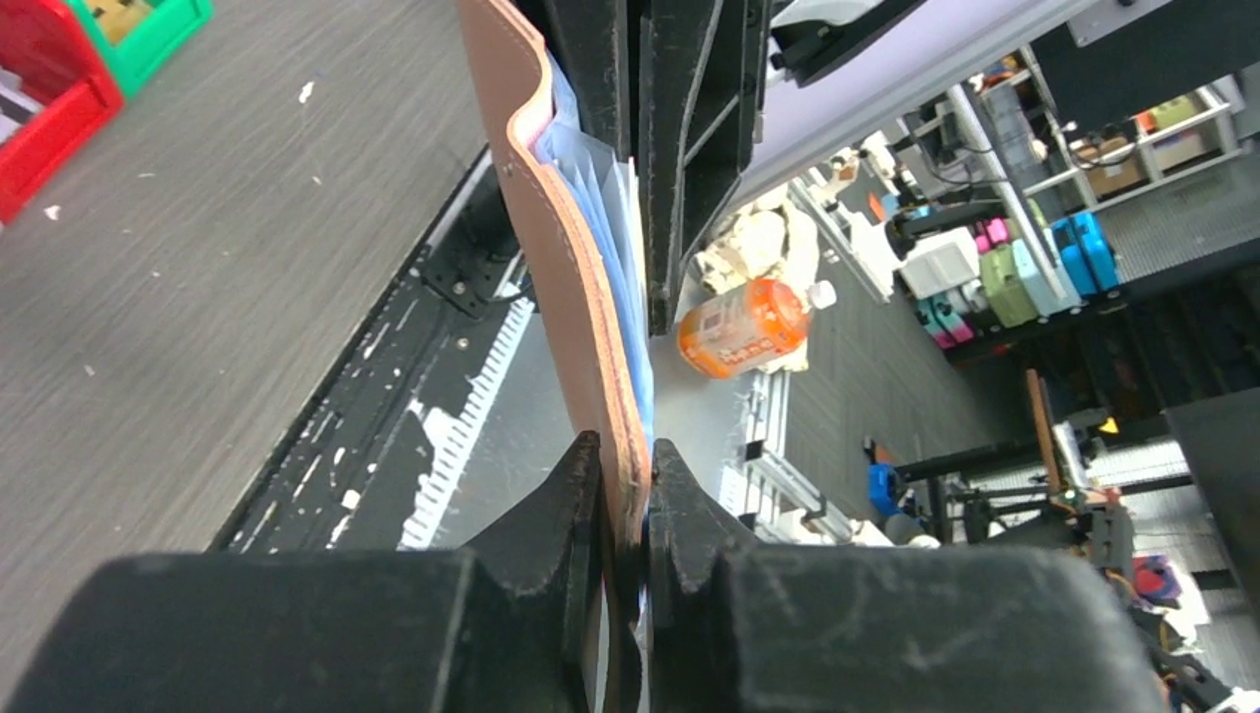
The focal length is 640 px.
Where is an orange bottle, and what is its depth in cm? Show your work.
Position in the image: (746, 327)
Edge pixels: (682, 356), (832, 289)
Size in the image = √((832 - 682)² + (356 - 289)²) = 164 px
True size ≈ 20.5 cm
Distance from the camera = focal length × true size / size in the image = 640 × 20.5 / 164 = 80.0 cm
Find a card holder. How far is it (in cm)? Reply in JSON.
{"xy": [505, 48], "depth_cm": 12.0}
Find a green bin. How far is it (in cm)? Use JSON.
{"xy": [132, 58], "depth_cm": 42.6}
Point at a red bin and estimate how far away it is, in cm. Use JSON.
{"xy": [45, 48], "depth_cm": 38.6}
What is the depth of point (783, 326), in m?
0.762
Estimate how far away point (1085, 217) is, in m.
4.155
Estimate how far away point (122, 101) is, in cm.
42.2
